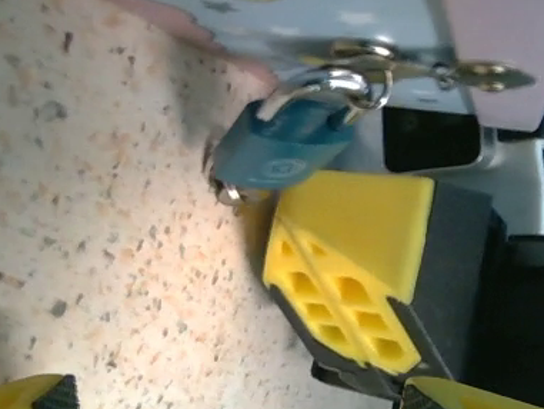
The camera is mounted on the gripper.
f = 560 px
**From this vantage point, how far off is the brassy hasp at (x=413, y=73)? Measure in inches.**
In this image, the depth of the brassy hasp at (x=413, y=73) is roughly 4.1in.

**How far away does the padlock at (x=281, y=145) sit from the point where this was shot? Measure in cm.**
In this image, the depth of the padlock at (x=281, y=145) is roughly 11.4cm.

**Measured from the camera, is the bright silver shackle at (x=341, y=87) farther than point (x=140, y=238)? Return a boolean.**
False

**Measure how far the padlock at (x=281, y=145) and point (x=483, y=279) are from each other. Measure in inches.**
From the padlock at (x=281, y=145) to point (x=483, y=279) it is 3.7in.

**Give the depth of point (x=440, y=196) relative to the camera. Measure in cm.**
Point (x=440, y=196) is at a depth of 15.2cm.

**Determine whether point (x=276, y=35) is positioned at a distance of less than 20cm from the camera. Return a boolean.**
True

